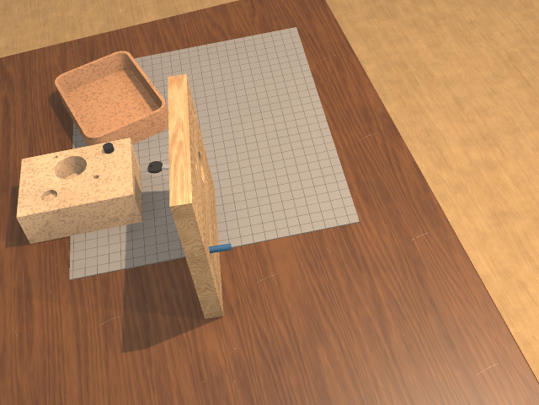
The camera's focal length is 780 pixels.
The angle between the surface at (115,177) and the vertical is 90°.
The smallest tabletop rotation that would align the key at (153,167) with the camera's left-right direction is 7°.
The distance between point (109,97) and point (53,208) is 29 centimetres.
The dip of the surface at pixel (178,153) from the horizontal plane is 0°.
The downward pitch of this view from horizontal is 47°.
